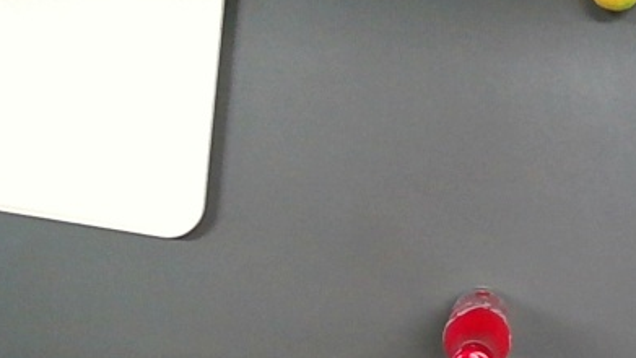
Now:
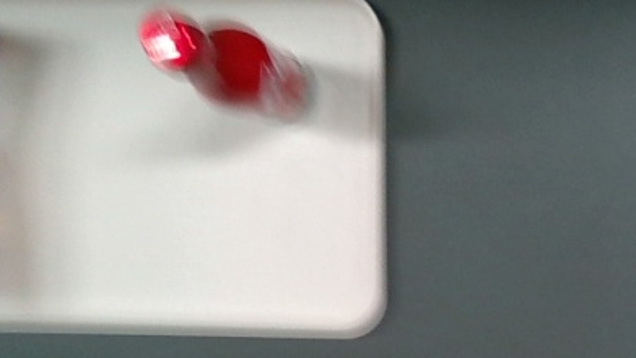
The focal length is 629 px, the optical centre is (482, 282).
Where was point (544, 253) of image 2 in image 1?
[353, 189]
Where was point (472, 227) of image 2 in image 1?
[293, 157]
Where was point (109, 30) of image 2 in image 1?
out of view
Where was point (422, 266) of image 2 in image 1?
[245, 186]
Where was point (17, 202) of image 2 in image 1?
out of view
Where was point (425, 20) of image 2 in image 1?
out of view
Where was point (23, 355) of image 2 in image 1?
out of view
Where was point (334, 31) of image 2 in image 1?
out of view
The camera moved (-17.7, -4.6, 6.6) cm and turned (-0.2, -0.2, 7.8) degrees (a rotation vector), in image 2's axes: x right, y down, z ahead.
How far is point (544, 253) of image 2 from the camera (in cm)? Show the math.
Match in image 1: (353, 189)
Lens distortion: small
Without the rotation = (353, 189) rotated by (0.2, 0.2, -7.8) degrees = (344, 205)
Disparity in x = 344 − 544 = -200 px
Pixels from centre = 344 − 482 = -138 px
Depth = (focal length × move right − pixels from centre × move ahead) ÷ disparity = (629 × (-17.7) − (-138) × 6.6) ÷ (-200) = (-11133.3 − (-910.8)) ÷ (-200) = -10222.5 ÷ (-200) = 51.1 cm
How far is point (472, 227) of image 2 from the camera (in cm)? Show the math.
Match in image 1: (293, 157)
Lens distortion: small
Without the rotation = (293, 157) rotated by (0.2, 0.2, -7.8) degrees = (280, 182)
Disparity in x = 280 − 472 = -192 px
Pixels from centre = 280 − 482 = -202 px
Depth = (focal length × move right − pixels from centre × move ahead) ÷ disparity = (629 × (-17.7) − (-202) × 6.6) ÷ (-192) = (-11133.3 − (-1333.2)) ÷ (-192) = -9800.1 ÷ (-192) = 51.0 cm
